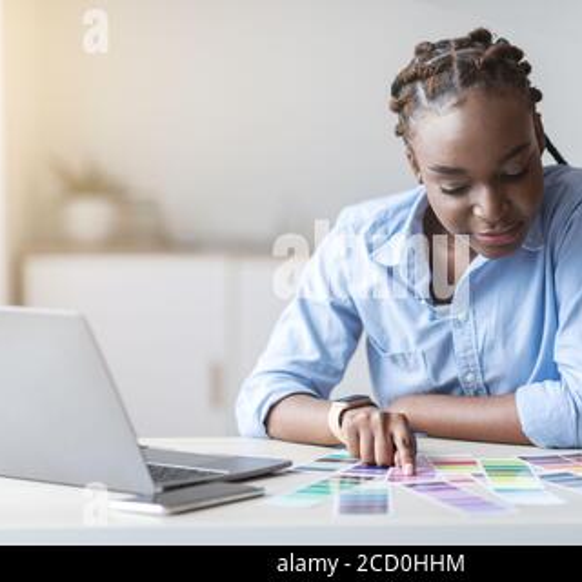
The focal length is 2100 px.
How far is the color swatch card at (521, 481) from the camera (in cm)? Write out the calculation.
Endpoints: (480, 460), (561, 503)
True size ≈ 8.7 cm
Size in pixels = √((561 - 480)² + (503 - 460)²) = 92 px
Distance from the camera = focal length · true size / size in pixels = 2100 · 8.7 / 92 = 198.6 cm
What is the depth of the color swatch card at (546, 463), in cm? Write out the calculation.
Endpoints: (518, 457), (574, 467)
True size ≈ 5.7 cm
Size in pixels = √((574 - 518)² + (467 - 457)²) = 57 px
Distance from the camera = focal length · true size / size in pixels = 2100 · 5.7 / 57 = 210.0 cm
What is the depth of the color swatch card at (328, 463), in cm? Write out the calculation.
Endpoints: (293, 467), (355, 461)
True size ≈ 6.2 cm
Size in pixels = √((355 - 293)² + (467 - 461)²) = 62 px
Distance from the camera = focal length · true size / size in pixels = 2100 · 6.2 / 62 = 210.0 cm
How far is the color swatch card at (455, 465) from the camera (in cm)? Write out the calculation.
Endpoints: (432, 465), (479, 465)
True size ≈ 4.7 cm
Size in pixels = 479 - 432 = 47 px
Distance from the camera = focal length · true size / size in pixels = 2100 · 4.7 / 47 = 210.0 cm
